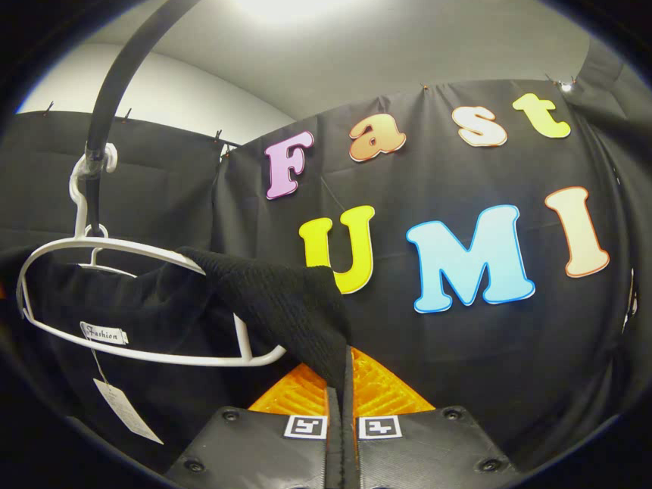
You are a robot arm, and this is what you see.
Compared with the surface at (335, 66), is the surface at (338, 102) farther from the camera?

Yes

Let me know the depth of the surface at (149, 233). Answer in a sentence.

The surface at (149, 233) has a depth from the camera of 104.4 cm.

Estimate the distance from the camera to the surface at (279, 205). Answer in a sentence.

From the look of it, the surface at (279, 205) is 102.2 cm from the camera.

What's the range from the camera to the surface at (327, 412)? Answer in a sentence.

From where the picture was taken, the surface at (327, 412) is about 7.1 cm away.

